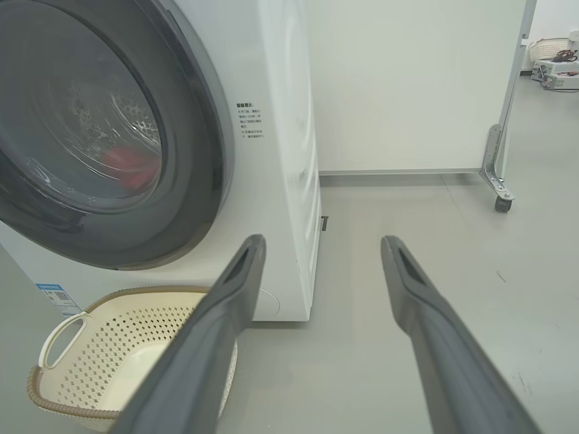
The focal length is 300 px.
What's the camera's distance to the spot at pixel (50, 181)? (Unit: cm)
Roughly 52 centimetres
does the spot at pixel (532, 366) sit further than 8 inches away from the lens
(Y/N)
Y
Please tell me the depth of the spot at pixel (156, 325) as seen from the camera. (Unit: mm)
Roughly 605 millimetres
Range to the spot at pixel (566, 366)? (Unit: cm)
Roughly 46 centimetres
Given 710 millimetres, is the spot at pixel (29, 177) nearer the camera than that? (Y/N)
Y
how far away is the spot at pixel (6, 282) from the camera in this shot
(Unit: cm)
Roughly 90 centimetres
